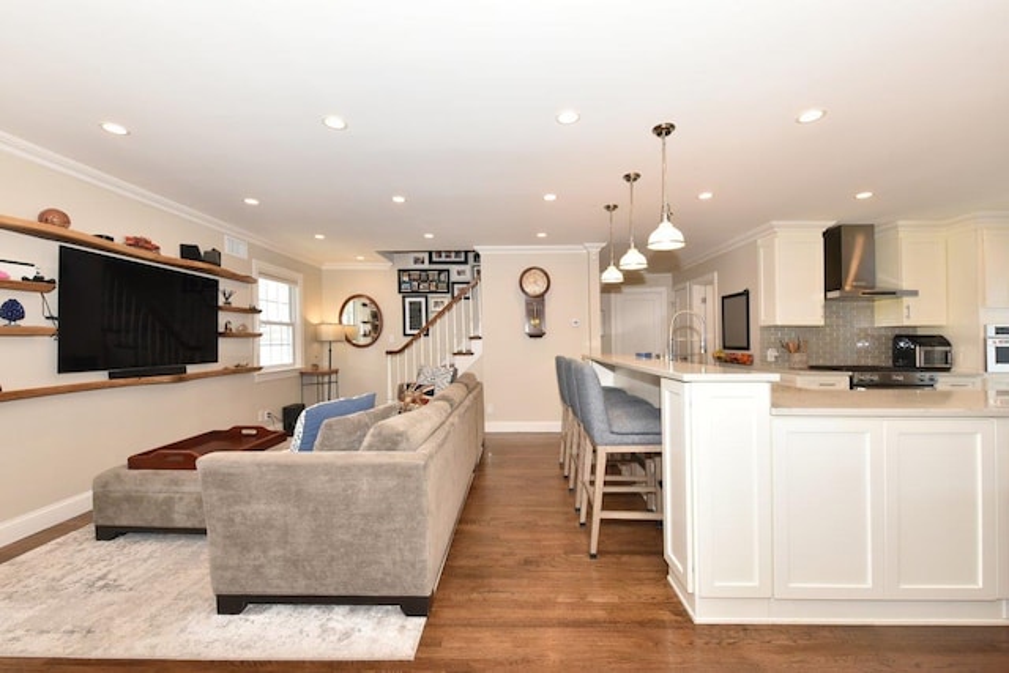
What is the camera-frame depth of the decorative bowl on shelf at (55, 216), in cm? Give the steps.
Edges: (37, 214), (71, 222)
True size across the view: about 22.2 cm
Size in pixels = sqrt((71 - 37)^2 + (222 - 214)^2) = 35 px
Focal length: about 410 px
Depth = focal length * true size / size in pixels = 410 * 22.2 / 35 = 260.1 cm
